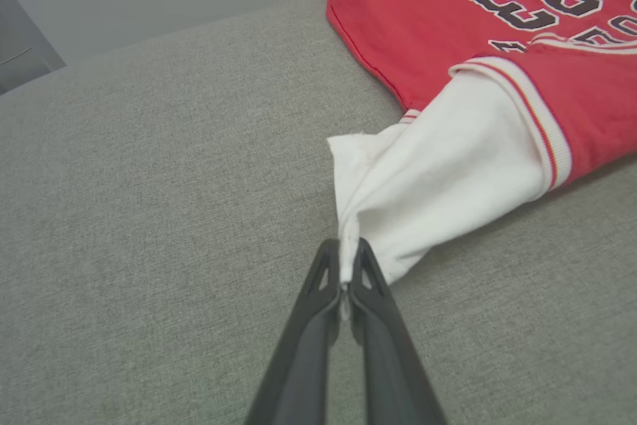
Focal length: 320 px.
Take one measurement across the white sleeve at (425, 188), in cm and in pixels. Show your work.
Real span ≈ 6.0 cm
Endpoints: (394, 125), (451, 238)
Span in the image = √((451 − 394)² + (238 − 125)²) = 127 px
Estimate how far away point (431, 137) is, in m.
0.134
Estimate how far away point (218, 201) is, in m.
0.181
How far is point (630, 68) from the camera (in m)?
0.168
